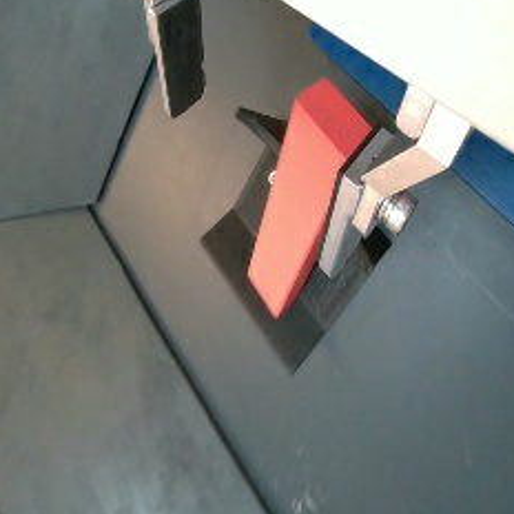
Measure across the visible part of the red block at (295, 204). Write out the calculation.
Real span ≈ 15.0 cm
Opposite edges: (258, 292), (341, 96)
Apparent span = √((341 - 258)² + (292 - 96)²) = 213 px
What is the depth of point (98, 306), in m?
0.405
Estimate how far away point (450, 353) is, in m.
0.251
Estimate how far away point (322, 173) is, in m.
0.183
